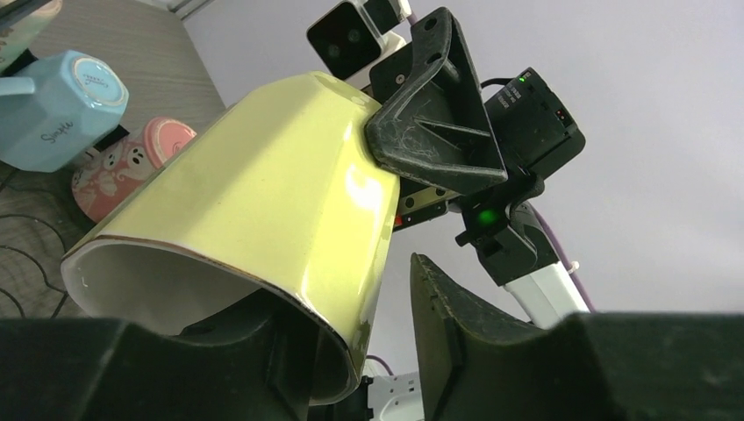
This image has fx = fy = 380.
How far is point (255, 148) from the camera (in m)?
0.100
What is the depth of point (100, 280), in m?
0.104
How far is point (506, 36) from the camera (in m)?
0.656
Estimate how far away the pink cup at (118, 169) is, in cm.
39.2
